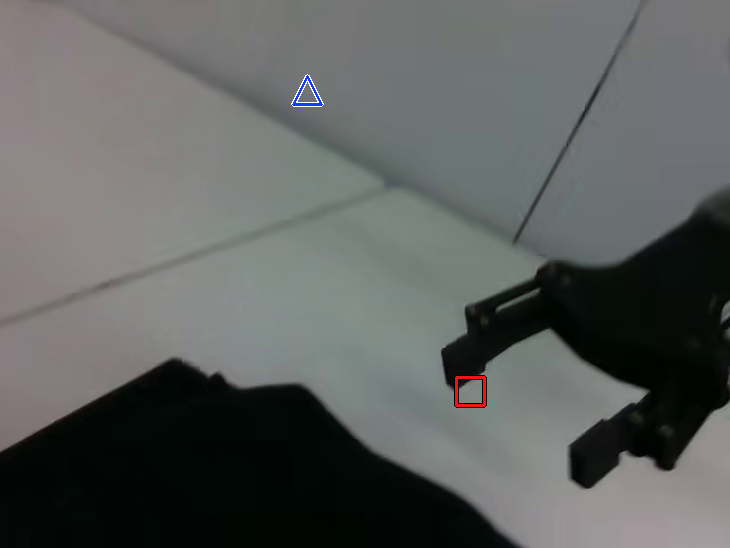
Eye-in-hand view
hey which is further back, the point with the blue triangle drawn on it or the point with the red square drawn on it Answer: the point with the blue triangle drawn on it
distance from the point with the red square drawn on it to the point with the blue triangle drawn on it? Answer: 503 millimeters
